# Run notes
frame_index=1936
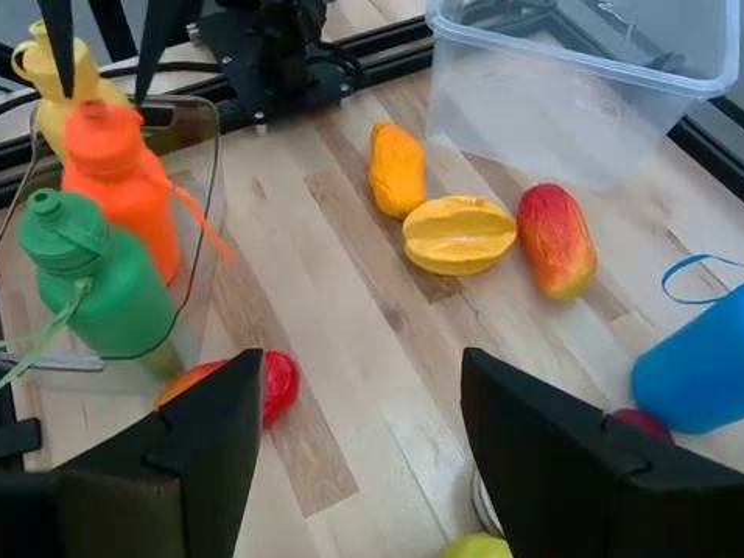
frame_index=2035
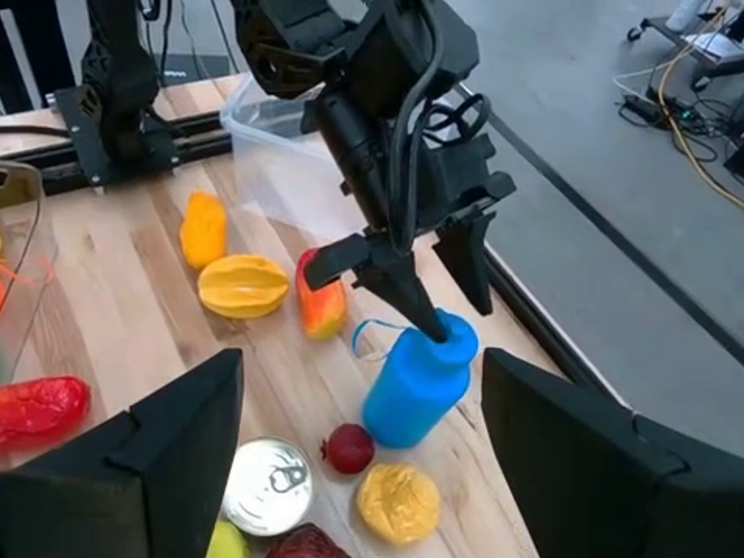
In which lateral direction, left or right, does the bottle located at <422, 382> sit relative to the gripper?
Right
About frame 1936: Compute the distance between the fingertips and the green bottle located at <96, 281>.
25.8 centimeters
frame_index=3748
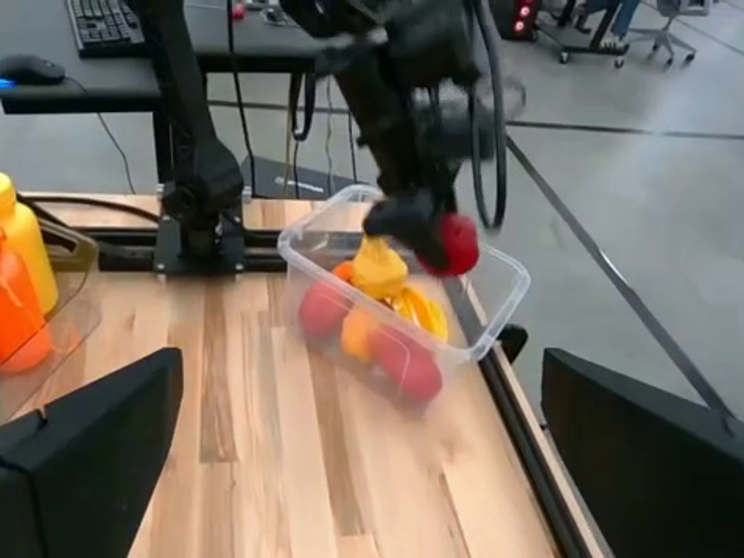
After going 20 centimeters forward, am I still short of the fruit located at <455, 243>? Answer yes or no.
Yes
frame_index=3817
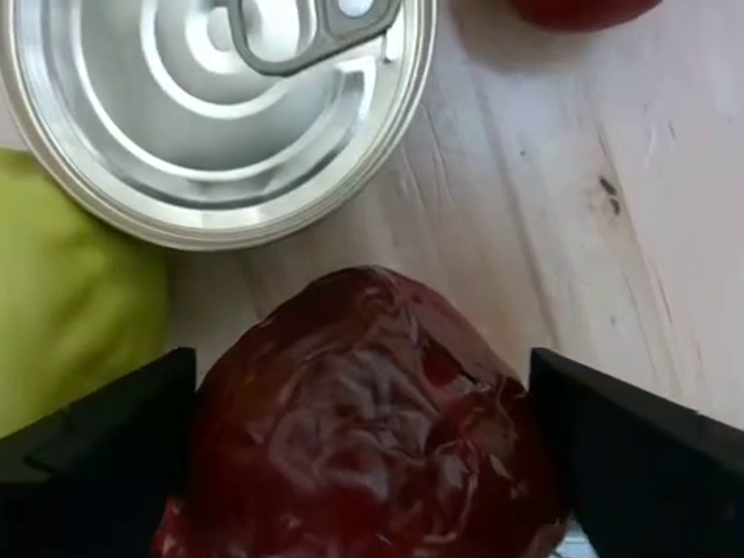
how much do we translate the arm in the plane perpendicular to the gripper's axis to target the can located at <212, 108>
3.1 centimeters to the left, then 5.3 centimeters up
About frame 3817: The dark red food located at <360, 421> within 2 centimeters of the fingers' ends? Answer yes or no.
No
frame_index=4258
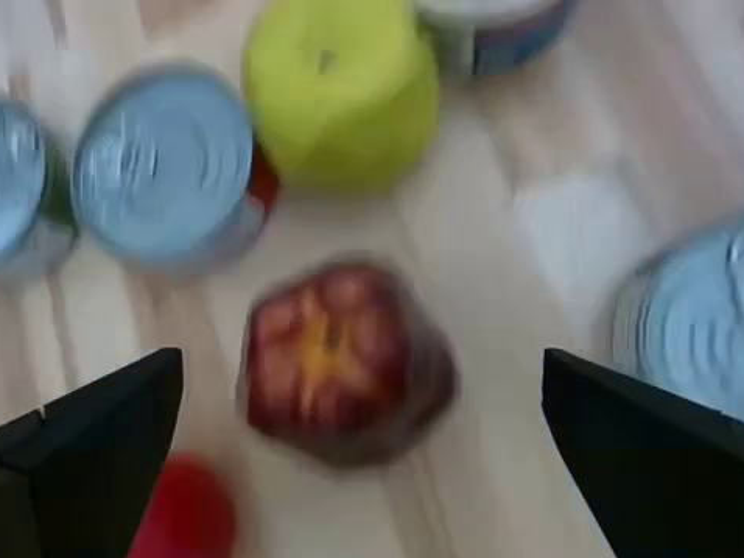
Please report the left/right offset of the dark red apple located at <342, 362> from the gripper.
0.4 centimeters to the left
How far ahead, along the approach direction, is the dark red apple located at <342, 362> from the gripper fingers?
2.0 centimeters
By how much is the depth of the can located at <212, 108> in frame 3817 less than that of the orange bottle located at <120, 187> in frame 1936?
26.1 centimeters
